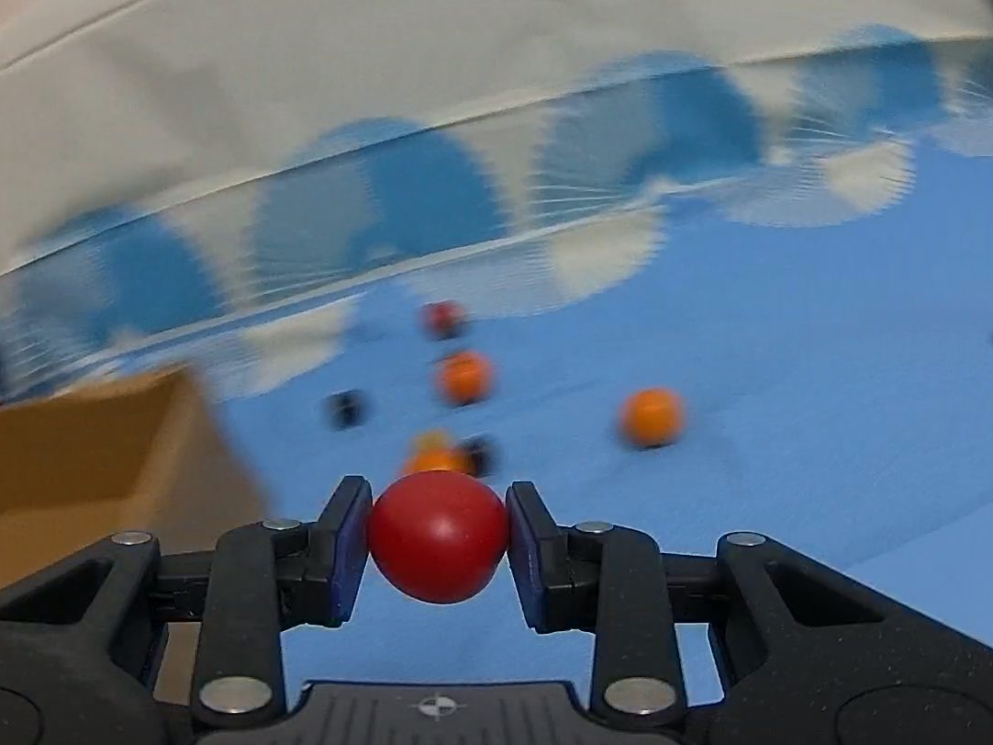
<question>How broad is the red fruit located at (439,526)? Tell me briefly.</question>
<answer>Best guess: 26 mm.</answer>
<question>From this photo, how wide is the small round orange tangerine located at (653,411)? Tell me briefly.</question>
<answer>Approximately 40 mm.</answer>
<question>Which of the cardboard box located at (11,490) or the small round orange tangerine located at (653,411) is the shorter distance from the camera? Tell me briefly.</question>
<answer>That would be the small round orange tangerine.</answer>
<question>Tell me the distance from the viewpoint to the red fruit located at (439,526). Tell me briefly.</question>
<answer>127 mm or so.</answer>
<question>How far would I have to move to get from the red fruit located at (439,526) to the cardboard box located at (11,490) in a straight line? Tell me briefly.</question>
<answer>Around 536 mm, point to point.</answer>
